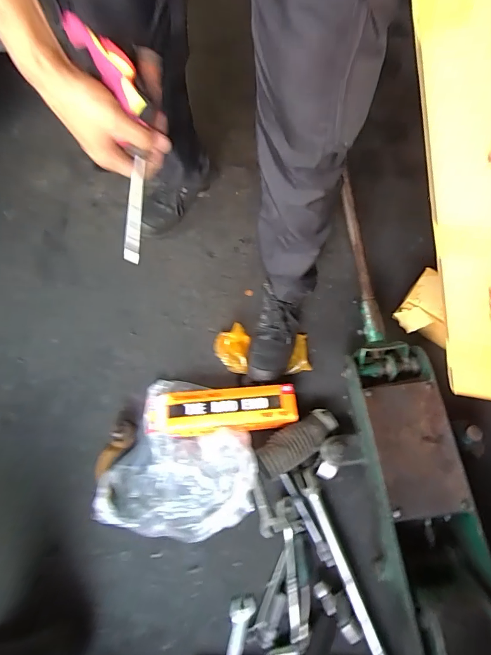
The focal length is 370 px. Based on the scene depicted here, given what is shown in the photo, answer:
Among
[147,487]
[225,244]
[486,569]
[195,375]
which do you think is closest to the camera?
[486,569]

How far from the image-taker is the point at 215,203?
1061 mm

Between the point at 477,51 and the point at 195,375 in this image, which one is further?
the point at 195,375

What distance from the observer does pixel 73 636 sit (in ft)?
2.17

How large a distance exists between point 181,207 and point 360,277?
19.72 inches

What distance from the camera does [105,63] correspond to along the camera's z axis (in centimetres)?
38.2

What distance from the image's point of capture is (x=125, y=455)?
0.79m

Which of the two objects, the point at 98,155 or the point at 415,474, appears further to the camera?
the point at 415,474

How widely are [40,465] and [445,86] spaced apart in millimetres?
981

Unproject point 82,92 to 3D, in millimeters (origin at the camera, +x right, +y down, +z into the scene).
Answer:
(-161, -232, 370)

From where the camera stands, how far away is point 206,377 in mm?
933

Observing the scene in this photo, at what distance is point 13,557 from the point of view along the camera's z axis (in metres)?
0.72

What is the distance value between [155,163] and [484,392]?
589 mm

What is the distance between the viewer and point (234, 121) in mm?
1271

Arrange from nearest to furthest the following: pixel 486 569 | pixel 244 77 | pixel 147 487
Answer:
pixel 486 569
pixel 147 487
pixel 244 77

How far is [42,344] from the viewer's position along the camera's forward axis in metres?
0.90

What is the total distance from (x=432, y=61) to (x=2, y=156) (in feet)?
3.88

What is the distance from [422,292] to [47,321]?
35.07 inches

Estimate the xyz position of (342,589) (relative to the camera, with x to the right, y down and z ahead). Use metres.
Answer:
(0.184, 0.495, 0.706)

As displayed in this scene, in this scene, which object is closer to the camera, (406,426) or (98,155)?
(98,155)

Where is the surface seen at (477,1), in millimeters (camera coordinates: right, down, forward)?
(249, -350, 402)

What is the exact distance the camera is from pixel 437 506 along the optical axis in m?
0.66

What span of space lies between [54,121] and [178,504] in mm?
1229
